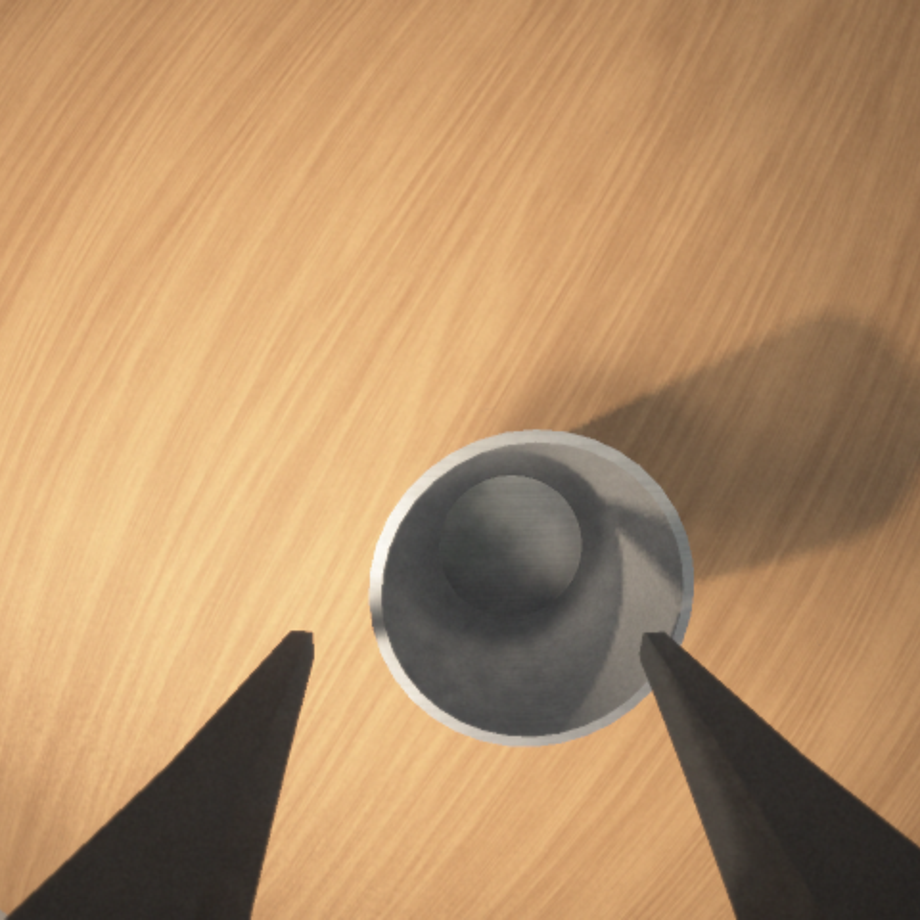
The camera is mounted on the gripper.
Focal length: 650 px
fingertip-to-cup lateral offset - Right by 2.2 centimetres
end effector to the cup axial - 7.5 centimetres
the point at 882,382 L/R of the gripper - Right
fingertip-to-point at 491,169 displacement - Right by 1.0 centimetres, up by 12.6 centimetres, forward by 11.7 centimetres
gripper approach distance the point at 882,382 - 9.5 centimetres
